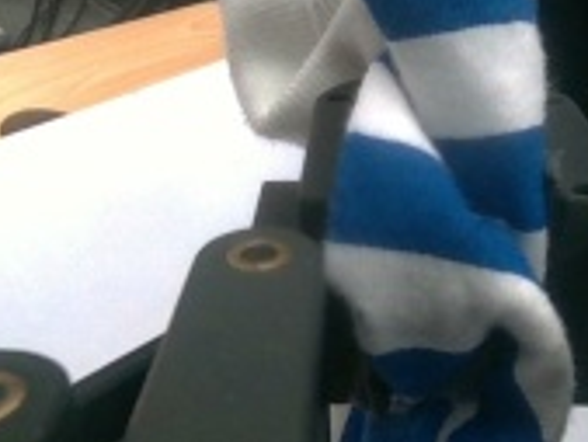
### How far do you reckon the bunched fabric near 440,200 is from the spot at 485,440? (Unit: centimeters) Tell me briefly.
approx 2.8 centimetres

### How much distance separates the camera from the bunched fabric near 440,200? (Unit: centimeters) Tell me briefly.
7.7 centimetres from the camera.

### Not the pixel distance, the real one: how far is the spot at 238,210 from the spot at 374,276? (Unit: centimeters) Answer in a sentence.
It's about 35.0 centimetres.

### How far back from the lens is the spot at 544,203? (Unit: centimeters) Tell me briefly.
Around 8.1 centimetres.

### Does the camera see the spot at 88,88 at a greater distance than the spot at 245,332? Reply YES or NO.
YES

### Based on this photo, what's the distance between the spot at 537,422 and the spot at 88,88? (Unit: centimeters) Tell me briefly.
Around 49.4 centimetres, point to point.

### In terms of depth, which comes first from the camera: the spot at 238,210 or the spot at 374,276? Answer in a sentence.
That's the spot at 374,276.

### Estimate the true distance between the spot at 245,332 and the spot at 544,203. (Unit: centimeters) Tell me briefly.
approx 3.6 centimetres

